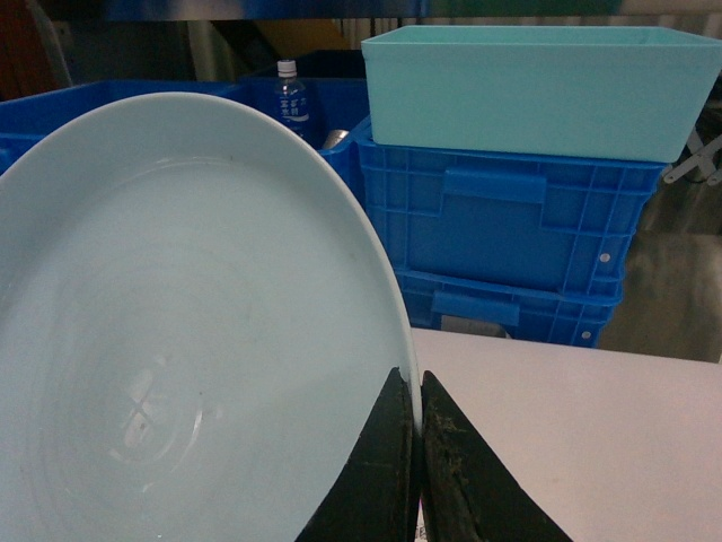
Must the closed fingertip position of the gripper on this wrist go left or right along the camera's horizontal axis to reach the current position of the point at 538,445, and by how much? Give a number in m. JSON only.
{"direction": "right", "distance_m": 0.151}

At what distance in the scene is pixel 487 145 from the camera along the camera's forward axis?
461 millimetres

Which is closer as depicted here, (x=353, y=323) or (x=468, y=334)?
(x=353, y=323)

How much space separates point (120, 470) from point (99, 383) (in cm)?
2.7

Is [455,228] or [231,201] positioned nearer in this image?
[231,201]

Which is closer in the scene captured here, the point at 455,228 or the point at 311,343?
the point at 311,343

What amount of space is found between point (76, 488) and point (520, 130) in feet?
1.459

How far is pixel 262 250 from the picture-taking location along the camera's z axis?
12.6 centimetres

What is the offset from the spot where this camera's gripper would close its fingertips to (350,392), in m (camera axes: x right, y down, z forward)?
(-0.013, 0.004, 0.008)

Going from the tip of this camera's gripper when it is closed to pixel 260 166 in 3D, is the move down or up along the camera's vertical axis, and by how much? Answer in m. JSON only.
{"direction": "up", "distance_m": 0.054}

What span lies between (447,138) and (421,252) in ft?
0.470

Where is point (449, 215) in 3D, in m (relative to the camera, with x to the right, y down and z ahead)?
(0.095, -0.075, 0.518)

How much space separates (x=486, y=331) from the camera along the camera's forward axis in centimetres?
58.1

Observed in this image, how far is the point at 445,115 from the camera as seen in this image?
1.495 feet

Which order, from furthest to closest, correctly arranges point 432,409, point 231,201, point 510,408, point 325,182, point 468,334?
point 468,334 → point 510,408 → point 231,201 → point 325,182 → point 432,409

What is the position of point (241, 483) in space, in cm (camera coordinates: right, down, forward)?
(-3.2, 5.2, 11.6)

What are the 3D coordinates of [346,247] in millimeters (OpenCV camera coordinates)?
(-5, -8, 112)

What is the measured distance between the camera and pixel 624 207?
0.461 m

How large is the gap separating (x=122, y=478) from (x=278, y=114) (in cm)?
76.3

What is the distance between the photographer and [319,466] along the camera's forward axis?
0.357ft

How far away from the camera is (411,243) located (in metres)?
0.552

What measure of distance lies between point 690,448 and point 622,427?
5.7 cm

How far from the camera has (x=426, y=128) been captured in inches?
18.40

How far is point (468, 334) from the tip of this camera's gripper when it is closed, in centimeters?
46.6

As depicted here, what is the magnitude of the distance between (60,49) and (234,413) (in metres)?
1.025

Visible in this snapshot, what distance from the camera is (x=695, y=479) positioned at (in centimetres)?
38.7

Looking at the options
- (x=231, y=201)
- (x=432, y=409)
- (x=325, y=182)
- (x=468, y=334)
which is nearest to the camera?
(x=432, y=409)
